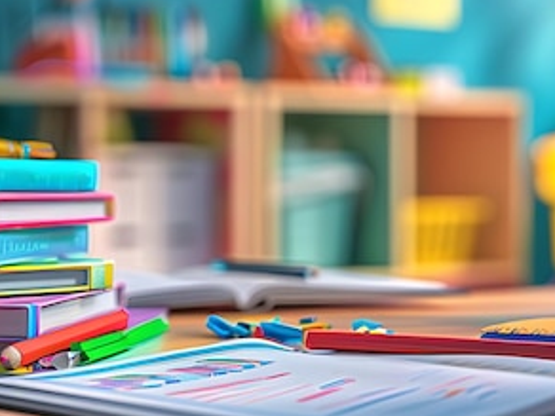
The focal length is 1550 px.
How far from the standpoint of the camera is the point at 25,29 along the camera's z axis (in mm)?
3789

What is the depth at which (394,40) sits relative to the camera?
4353 millimetres

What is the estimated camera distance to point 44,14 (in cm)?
381

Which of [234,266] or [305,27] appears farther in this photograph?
[305,27]

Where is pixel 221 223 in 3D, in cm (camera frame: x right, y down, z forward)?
(-13, 4, 370)

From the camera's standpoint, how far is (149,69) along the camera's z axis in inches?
148

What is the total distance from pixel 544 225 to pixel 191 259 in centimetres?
142

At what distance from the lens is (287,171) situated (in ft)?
12.3

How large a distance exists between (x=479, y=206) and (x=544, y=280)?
50 cm

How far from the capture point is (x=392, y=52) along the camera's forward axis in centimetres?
436

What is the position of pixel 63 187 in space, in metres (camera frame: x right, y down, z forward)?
(-0.13, -0.01, 0.98)

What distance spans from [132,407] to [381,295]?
0.67 meters

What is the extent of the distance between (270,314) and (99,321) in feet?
1.09

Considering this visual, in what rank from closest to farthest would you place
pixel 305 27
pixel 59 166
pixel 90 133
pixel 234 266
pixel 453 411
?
pixel 453 411
pixel 59 166
pixel 234 266
pixel 90 133
pixel 305 27

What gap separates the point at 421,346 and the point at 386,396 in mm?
171

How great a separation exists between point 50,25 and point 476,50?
1.35 metres

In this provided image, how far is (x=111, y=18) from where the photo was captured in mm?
3873

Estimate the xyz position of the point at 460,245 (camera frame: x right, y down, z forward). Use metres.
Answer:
(0.50, 0.10, 4.20)

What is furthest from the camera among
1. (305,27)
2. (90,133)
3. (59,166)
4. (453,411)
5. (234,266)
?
(305,27)

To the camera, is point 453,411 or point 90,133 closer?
point 453,411

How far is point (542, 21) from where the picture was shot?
4.64m

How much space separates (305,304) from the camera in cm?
135
